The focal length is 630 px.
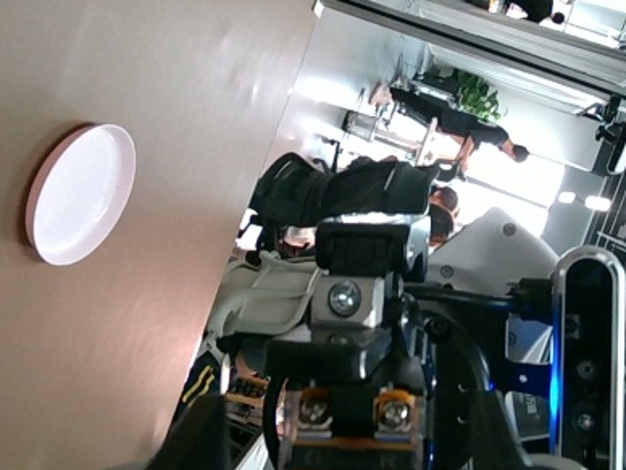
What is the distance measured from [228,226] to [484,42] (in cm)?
70.4

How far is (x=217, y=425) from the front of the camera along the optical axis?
0.15 meters

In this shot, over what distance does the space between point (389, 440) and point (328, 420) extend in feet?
0.05

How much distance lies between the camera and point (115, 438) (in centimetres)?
126.9

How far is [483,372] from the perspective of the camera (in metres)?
0.24

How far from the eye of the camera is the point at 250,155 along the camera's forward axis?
1.41 metres

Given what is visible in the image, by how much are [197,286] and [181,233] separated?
21.3 cm

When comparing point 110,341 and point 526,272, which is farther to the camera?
point 110,341

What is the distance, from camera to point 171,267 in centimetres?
121.9

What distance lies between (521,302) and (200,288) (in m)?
1.22

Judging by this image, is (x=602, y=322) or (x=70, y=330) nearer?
(x=602, y=322)

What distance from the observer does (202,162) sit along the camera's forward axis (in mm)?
1176

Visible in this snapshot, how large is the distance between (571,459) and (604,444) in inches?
0.51

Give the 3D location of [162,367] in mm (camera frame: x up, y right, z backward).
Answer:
(-271, -307, -1367)

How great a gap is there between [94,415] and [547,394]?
1.04 m

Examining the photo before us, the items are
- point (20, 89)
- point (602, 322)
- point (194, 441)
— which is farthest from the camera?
point (20, 89)

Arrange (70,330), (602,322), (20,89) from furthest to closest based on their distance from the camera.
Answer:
(70,330) > (20,89) > (602,322)

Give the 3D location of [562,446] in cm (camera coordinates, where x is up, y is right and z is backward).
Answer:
(-7.8, 9.2, -22.7)

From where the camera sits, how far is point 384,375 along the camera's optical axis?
0.511 ft

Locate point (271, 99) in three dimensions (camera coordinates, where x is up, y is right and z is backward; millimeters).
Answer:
(302, -89, -1393)

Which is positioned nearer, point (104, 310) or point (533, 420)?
point (533, 420)

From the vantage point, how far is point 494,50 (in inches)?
51.64

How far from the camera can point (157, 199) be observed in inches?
41.88
